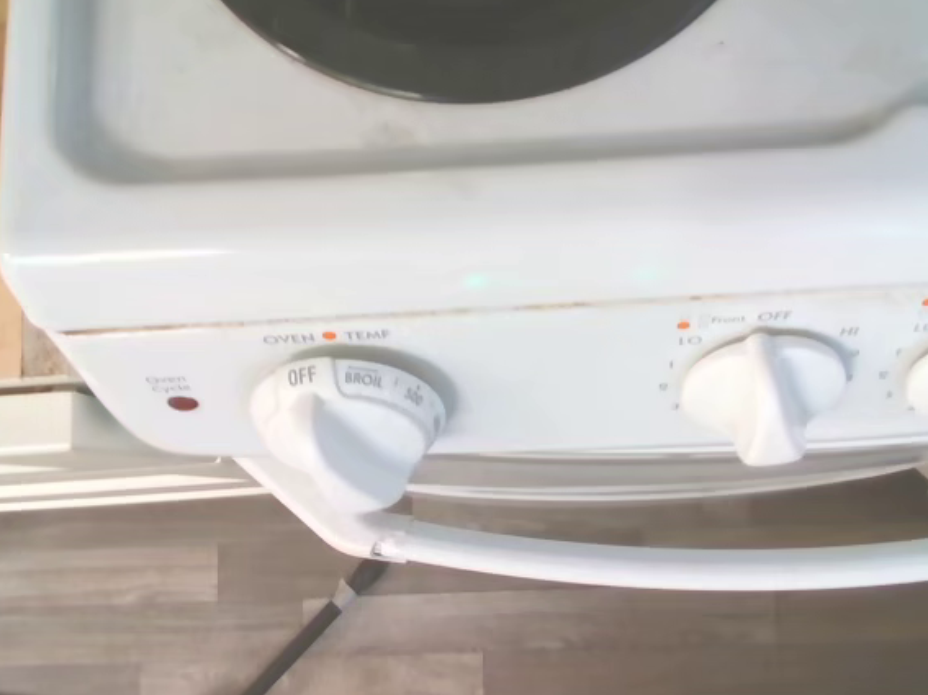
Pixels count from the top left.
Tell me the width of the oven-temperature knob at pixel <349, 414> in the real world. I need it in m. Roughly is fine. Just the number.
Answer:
0.06
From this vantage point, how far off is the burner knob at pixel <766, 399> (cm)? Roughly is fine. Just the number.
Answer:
29
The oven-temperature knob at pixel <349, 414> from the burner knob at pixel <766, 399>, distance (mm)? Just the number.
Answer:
123
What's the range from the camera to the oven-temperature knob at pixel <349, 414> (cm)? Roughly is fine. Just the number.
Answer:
29
